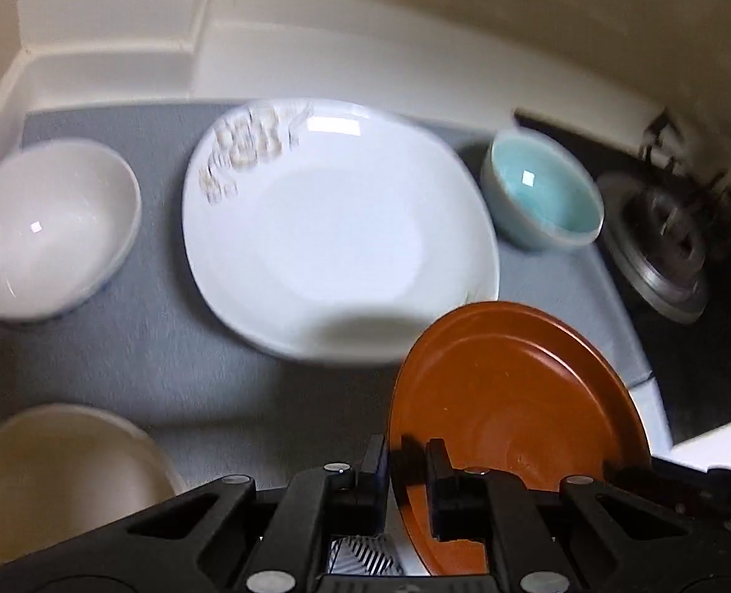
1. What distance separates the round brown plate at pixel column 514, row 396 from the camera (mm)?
The round brown plate at pixel column 514, row 396 sits about 187 millimeters away.
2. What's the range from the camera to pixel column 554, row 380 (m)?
Close to 0.198 meters.
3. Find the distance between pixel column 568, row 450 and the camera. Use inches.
Looks like 7.3 inches.
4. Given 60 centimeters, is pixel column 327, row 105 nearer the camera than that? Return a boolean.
True
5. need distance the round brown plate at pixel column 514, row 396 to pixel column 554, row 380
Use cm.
Around 2.6 centimeters.
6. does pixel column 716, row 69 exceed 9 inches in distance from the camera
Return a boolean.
True
